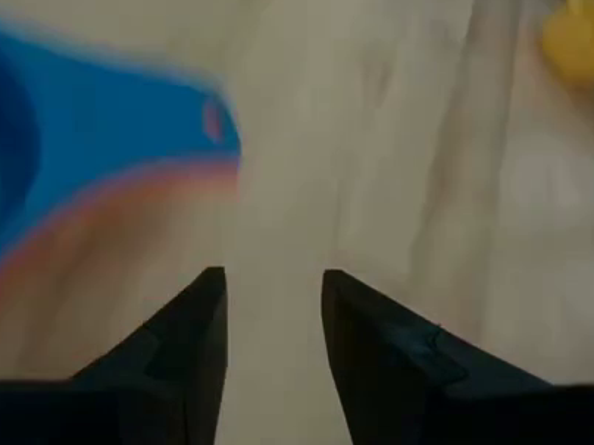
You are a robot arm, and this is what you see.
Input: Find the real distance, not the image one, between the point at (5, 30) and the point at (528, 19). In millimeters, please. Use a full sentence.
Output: The distance separating the point at (5, 30) and the point at (528, 19) is roughly 390 millimeters.
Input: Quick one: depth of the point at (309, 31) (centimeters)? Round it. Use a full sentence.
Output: The distance between the lens and the point at (309, 31) is 25 centimeters.
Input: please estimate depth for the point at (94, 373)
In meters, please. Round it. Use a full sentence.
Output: From the viewpoint of this photo, the point at (94, 373) is 0.06 meters away.
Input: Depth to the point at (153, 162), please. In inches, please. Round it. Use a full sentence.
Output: The distance between the lens and the point at (153, 162) is 5 inches.
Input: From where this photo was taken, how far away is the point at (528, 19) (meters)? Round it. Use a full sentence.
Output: The point at (528, 19) appears at a camera distance of 0.39 meters.
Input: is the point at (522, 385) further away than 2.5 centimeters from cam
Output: yes
